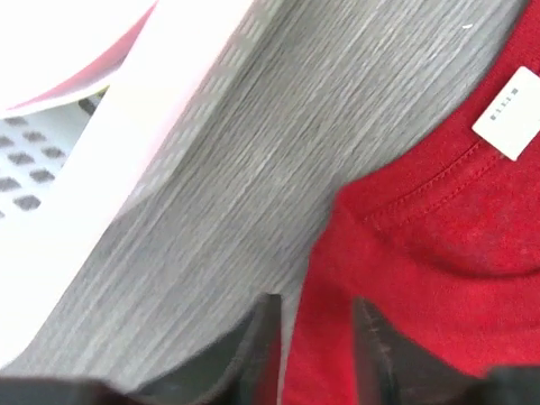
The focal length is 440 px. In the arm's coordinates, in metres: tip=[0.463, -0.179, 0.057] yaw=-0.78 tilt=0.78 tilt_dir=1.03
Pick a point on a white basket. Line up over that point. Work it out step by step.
White basket: at (27, 164)
Going straight down, the gripper lands at: (335, 285)
Offset right in the image ≈ -0.104 m
Offset up in the image ≈ 0.048 m
Image right, in the arm's axes = (cos(yaw), sin(yaw)) = (cos(-0.78), sin(-0.78)) = (0.711, -0.703)
Image up, in the arm's axes = (-sin(yaw), cos(yaw)) = (0.703, 0.711)
Move = offset right × image right + offset up × image up = -0.104 × (0.711, -0.703) + 0.048 × (0.703, 0.711) = (-0.040, 0.107) m
Target = tip + move = (0.463, -0.179) + (-0.040, 0.107) = (0.423, -0.072) m
Distance to move = √((-0.040)² + 0.107²) = 0.114 m
Already lined up (within 0.02 m)? 0.114 ≥ 0.02, so no
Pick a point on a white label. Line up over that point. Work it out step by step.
White label: at (529, 102)
Going straight down, the gripper lands at: (335, 285)
Offset right in the image ≈ 0.070 m
Offset up in the image ≈ 0.070 m
Image right, in the arm's axes = (cos(yaw), sin(yaw)) = (cos(-0.78), sin(-0.78)) = (0.711, -0.703)
Image up, in the arm's axes = (-sin(yaw), cos(yaw)) = (0.703, 0.711)
Move = offset right × image right + offset up × image up = 0.070 × (0.711, -0.703) + 0.070 × (0.703, 0.711) = (0.099, 0.001) m
Target = tip + move = (0.463, -0.179) + (0.099, 0.001) = (0.562, -0.178) m
Distance to move = √(0.099² + 0.001²) = 0.099 m
Already lined up (within 0.02 m)? 0.099 ≥ 0.02, so no
